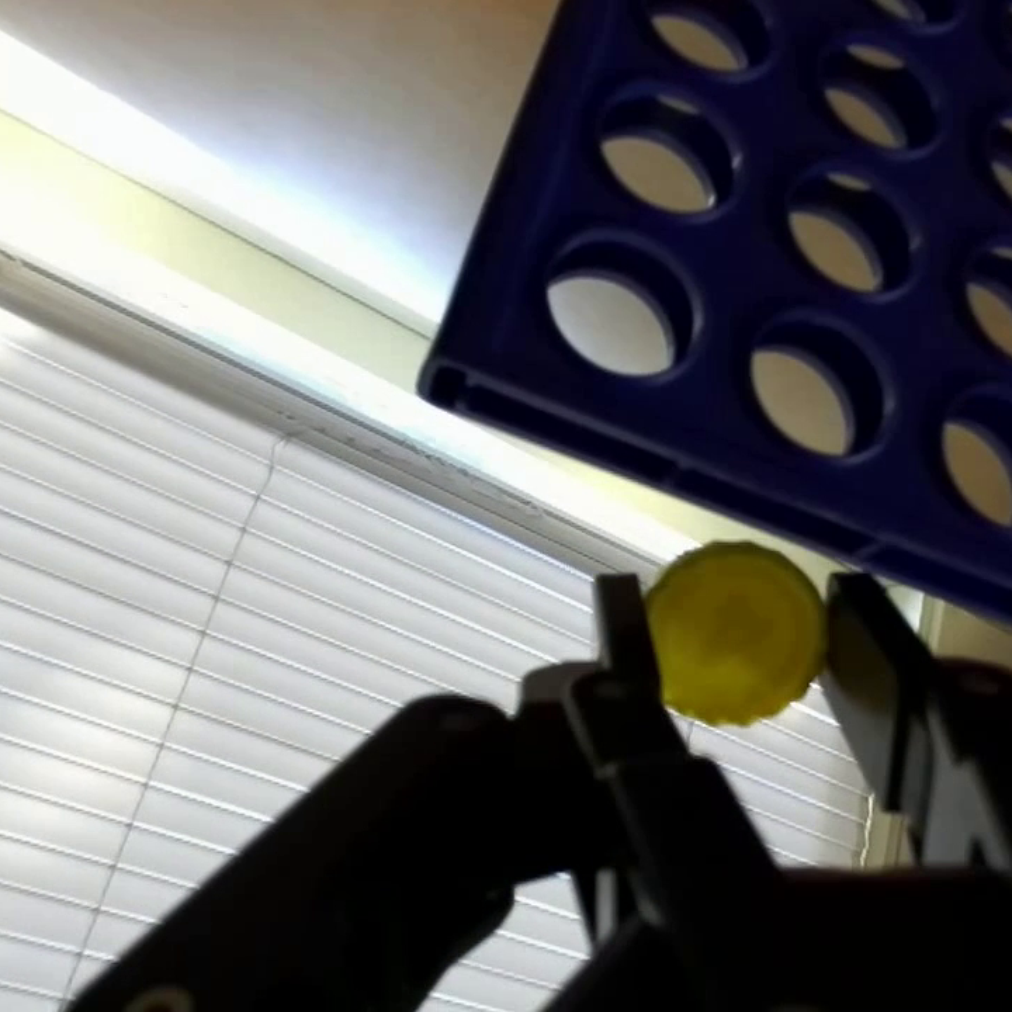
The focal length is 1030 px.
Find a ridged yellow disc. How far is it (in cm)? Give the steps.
Location: (735, 640)
Endpoints: (722, 541), (754, 722)
Size in pixels = √((754 - 722)² + (722 - 541)²) = 184 px
True size ≈ 2.8 cm
Depth = focal length · true size / size in pixels = 1030 · 2.8 / 184 = 15.7 cm
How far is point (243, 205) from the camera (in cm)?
59.6
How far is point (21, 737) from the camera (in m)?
0.514
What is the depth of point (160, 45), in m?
0.481
